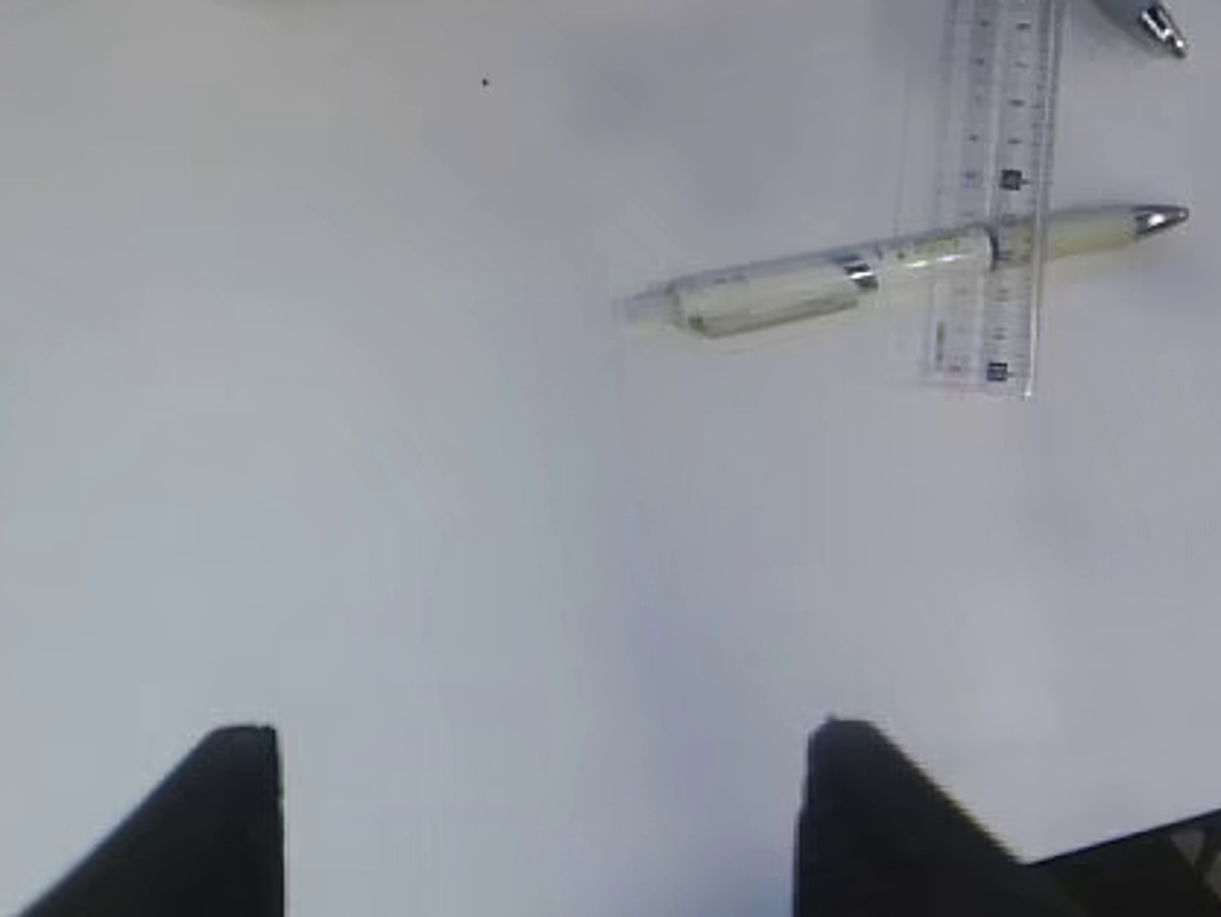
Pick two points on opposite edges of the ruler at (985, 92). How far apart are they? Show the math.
Actual size ≈ 2.8 cm
Opposite edges: (946, 91), (1055, 94)
Size in the image = √((1055 - 946)² + (94 - 91)²) = 109 px
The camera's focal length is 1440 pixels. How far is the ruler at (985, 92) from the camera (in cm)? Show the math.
Distance = focal length × actual size / size in the image = 1440 × 2.8 / 109 = 37.0 cm
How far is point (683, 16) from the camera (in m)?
0.379
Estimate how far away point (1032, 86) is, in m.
0.381
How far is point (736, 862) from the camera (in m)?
0.368
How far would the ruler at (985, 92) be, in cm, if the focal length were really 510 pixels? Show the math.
Distance = focal length × actual size / size in the image = 510 × 2.8 / 109 = 13.1 cm
